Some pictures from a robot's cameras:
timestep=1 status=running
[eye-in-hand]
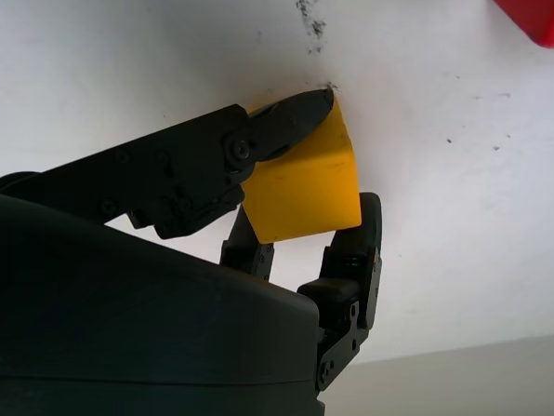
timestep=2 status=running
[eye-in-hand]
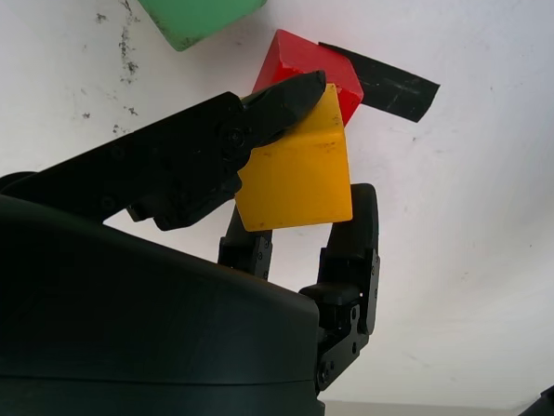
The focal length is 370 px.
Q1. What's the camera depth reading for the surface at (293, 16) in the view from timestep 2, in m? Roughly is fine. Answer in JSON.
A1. {"answer_m": 0.20}

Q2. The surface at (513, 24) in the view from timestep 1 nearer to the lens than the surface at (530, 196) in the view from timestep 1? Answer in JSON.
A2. {"answer": true}

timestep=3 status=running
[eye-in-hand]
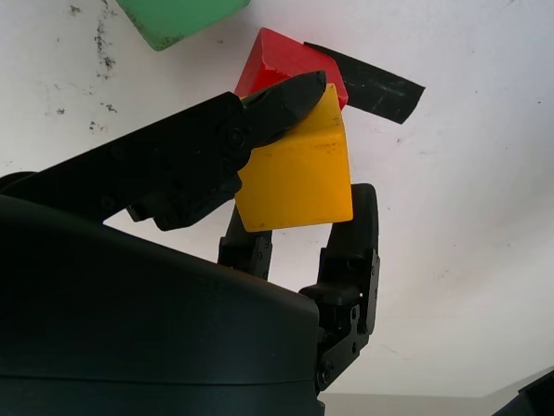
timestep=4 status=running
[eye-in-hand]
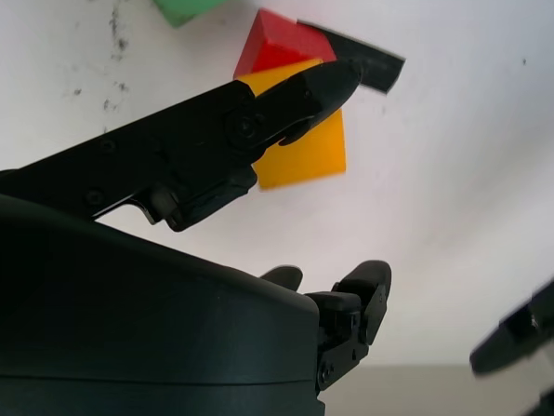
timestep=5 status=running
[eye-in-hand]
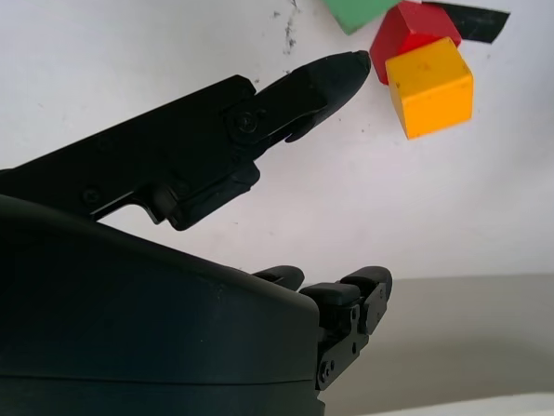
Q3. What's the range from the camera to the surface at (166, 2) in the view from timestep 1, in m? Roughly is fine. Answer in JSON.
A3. {"answer_m": 0.14}

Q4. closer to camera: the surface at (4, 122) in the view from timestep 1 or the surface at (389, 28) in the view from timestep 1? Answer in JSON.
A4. {"answer": "surface at (389, 28) in the view from timestep 1"}

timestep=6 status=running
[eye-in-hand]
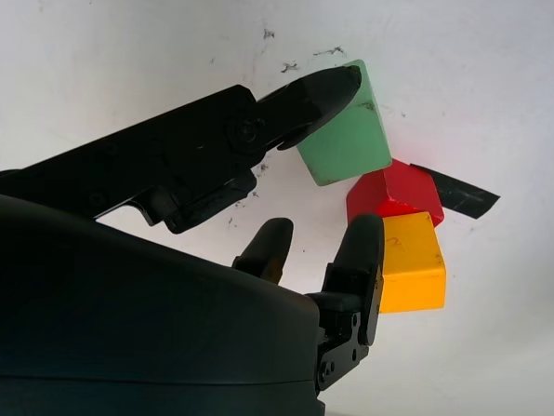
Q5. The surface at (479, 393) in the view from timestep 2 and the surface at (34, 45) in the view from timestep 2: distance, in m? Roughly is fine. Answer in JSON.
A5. {"answer_m": 0.87}

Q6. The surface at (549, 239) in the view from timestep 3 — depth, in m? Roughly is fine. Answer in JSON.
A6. {"answer_m": 0.37}

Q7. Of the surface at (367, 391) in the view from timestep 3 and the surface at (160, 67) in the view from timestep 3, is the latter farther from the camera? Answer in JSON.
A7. {"answer": false}

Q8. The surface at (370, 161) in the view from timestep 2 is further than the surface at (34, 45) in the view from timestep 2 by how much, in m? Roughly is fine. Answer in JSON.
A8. {"answer_m": 0.07}

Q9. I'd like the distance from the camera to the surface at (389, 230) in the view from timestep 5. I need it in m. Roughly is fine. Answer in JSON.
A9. {"answer_m": 0.62}

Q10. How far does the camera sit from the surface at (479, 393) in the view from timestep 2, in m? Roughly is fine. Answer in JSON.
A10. {"answer_m": 0.71}

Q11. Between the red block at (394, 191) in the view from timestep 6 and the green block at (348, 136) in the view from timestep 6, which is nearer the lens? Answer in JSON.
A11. {"answer": "green block"}

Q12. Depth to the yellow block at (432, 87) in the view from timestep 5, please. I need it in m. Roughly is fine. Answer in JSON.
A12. {"answer_m": 0.25}

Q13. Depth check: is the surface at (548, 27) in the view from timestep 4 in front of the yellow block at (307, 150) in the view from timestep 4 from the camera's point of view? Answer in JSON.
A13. {"answer": false}

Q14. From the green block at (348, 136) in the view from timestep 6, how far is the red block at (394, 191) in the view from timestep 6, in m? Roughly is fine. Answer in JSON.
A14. {"answer_m": 0.06}

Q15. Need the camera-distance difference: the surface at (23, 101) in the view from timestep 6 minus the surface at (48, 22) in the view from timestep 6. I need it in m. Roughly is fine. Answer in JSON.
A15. {"answer_m": 0.04}

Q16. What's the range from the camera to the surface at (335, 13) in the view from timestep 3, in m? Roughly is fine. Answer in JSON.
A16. {"answer_m": 0.19}

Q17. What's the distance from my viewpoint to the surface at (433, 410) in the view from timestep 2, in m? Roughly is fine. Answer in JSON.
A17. {"answer_m": 0.75}

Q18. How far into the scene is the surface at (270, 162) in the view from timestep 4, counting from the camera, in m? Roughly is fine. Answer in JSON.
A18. {"answer_m": 0.19}

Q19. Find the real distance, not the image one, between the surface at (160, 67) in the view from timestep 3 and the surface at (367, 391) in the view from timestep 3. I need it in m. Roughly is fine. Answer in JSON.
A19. {"answer_m": 0.72}

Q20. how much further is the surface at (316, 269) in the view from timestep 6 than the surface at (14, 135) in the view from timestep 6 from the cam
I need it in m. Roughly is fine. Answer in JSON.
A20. {"answer_m": 0.10}

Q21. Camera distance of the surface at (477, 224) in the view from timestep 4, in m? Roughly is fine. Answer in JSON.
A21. {"answer_m": 0.43}

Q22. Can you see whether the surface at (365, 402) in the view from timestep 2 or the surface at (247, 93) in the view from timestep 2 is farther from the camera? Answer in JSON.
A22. {"answer": "surface at (365, 402) in the view from timestep 2"}

